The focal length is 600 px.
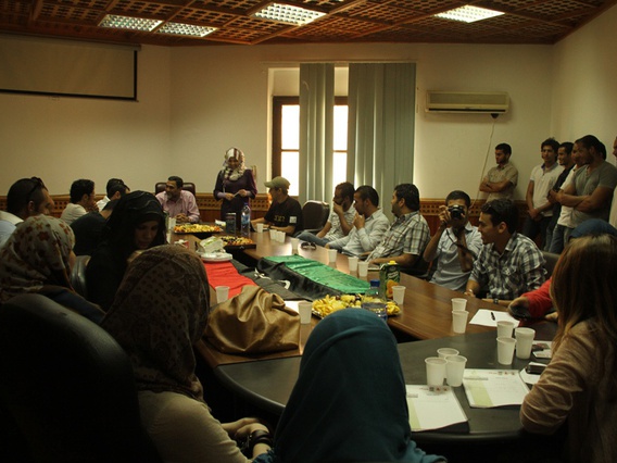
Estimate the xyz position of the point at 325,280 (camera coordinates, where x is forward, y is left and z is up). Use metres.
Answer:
(3.33, -0.09, -0.28)

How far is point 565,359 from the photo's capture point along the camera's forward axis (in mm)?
1535

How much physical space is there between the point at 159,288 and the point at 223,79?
715cm

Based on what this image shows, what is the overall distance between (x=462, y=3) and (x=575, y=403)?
483 cm

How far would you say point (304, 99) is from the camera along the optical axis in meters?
7.90

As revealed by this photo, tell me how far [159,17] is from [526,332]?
18.3 feet

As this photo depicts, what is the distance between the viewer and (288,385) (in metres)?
1.85

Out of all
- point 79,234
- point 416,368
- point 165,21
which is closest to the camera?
point 416,368

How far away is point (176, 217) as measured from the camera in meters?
6.34

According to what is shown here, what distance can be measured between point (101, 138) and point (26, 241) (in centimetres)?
603

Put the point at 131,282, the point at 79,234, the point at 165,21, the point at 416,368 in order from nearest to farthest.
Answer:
the point at 131,282
the point at 416,368
the point at 79,234
the point at 165,21

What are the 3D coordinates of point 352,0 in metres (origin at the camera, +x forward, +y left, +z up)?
(5.61, -0.41, 2.17)

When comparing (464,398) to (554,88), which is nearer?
(464,398)

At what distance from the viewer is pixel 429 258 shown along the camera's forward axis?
4.16 m

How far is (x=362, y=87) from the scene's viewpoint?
25.4ft

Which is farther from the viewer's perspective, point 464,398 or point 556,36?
point 556,36

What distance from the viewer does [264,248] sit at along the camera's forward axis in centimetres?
465

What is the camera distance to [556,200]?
18.2 feet

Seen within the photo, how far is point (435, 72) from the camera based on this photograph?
302 inches

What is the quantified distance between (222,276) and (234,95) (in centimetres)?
522

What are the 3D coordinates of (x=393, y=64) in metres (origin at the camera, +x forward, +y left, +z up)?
(7.70, -1.10, 2.15)

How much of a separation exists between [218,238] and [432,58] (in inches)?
179

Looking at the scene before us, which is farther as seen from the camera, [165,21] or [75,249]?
[165,21]
